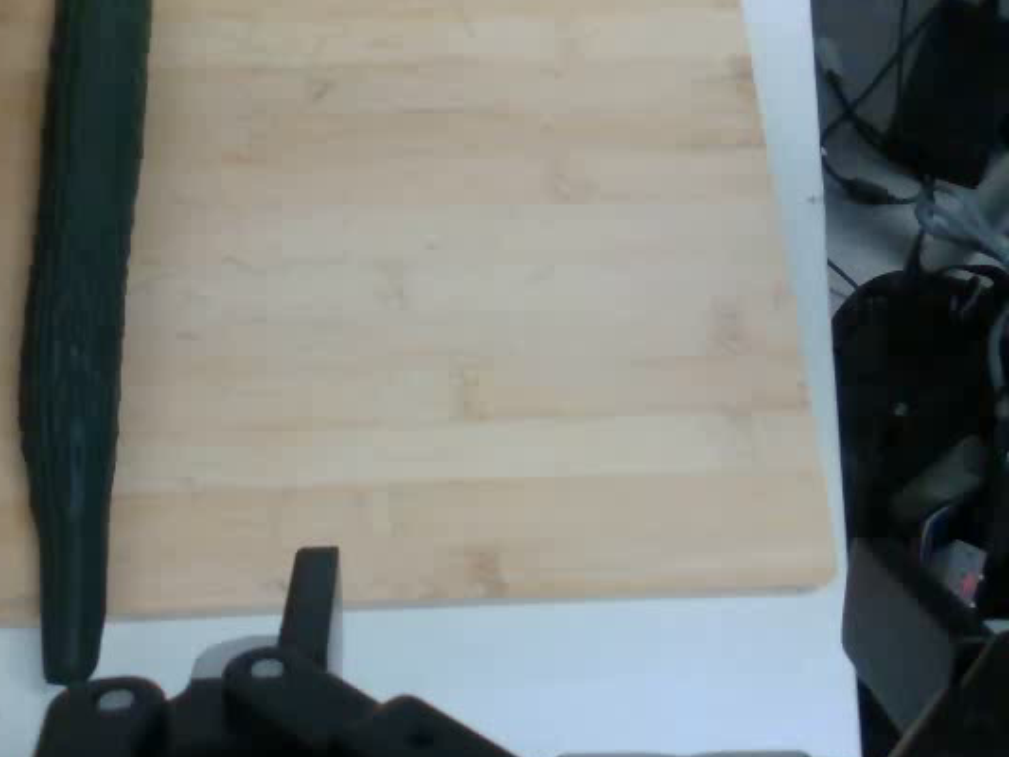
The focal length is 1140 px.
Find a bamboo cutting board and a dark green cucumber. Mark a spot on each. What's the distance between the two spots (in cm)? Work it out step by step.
Bamboo cutting board: at (460, 309), depth ≈ 45.5 cm
Dark green cucumber: at (103, 29), depth ≈ 46.0 cm
Difference in the image plane ≈ 18.1 cm
Depth difference = 46.0 - 45.5 = 0.5 cm
Straight-line distance = √(difference in the image plane² + depth difference²) = √(18.1² + 0.5²) = 18.1 cm
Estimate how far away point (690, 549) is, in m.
0.42
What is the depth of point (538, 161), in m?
0.48
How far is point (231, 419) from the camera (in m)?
0.43
